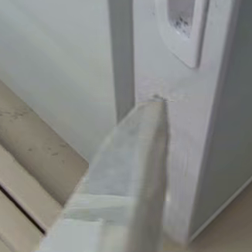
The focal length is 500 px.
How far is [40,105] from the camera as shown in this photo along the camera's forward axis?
33.2cm

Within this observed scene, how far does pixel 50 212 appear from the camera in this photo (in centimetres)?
29.3

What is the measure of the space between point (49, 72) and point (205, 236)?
0.134 meters

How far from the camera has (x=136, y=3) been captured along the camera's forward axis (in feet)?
0.572

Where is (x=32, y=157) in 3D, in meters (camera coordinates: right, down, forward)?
(-0.057, 0.020, 0.342)

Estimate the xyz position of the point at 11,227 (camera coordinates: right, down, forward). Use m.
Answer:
(-0.060, 0.055, 0.288)

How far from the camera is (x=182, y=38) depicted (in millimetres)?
156

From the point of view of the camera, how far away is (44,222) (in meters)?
0.289

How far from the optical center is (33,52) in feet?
0.902

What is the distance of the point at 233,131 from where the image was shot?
20.9cm

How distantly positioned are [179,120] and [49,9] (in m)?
0.074

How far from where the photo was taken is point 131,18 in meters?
0.183

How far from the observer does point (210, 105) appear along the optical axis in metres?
0.172

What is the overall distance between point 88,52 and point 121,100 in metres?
0.025

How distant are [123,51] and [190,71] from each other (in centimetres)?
4.0

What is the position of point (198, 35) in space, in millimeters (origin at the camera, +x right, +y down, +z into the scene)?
(22, -27, 149)
